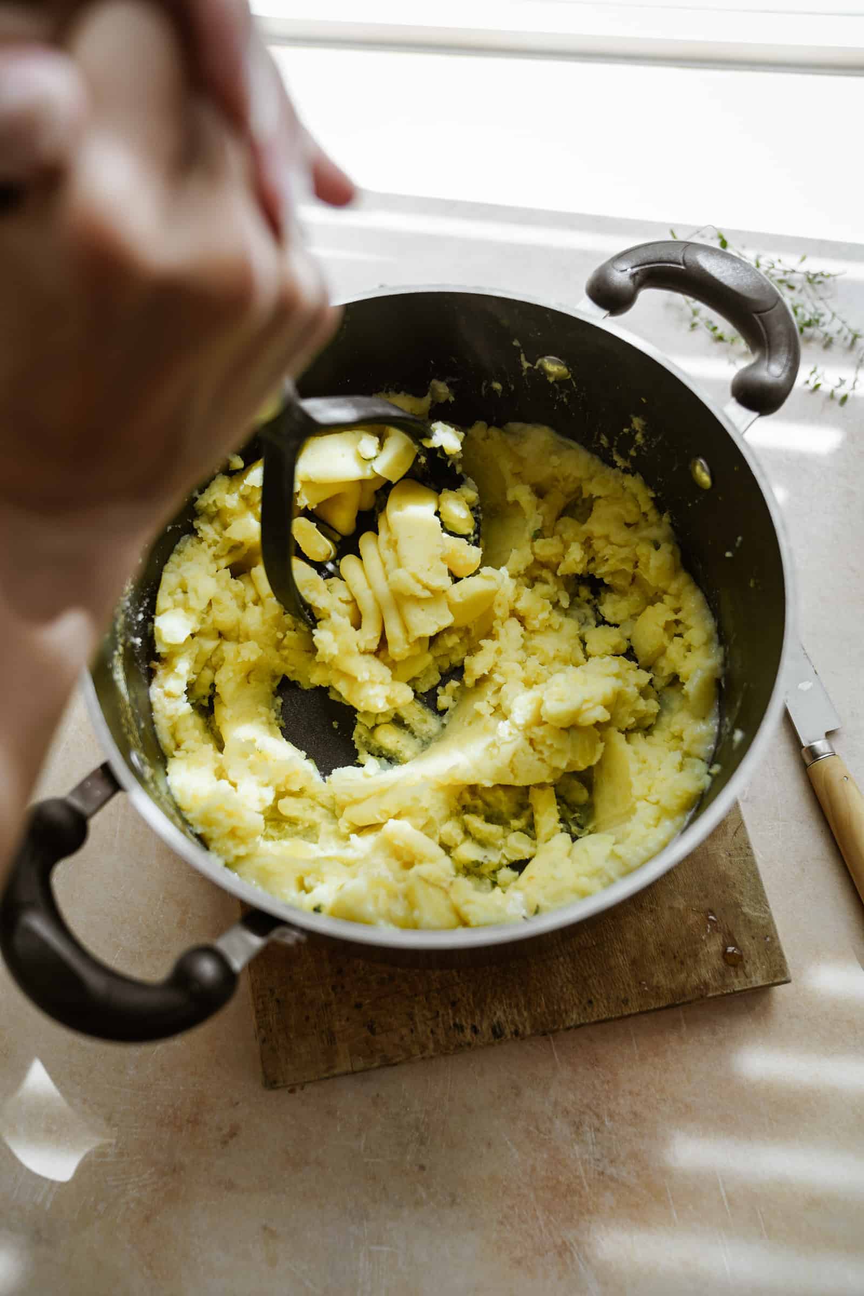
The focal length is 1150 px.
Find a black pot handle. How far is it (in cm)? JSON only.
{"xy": [723, 298], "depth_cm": 42.9}
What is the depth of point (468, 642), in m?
0.490
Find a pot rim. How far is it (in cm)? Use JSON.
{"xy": [552, 917], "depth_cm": 35.1}
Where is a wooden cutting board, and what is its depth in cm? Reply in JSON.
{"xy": [525, 993], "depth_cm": 43.7}
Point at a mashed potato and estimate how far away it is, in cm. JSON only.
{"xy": [466, 623], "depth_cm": 48.4}
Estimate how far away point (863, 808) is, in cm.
46.5
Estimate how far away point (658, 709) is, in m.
0.464
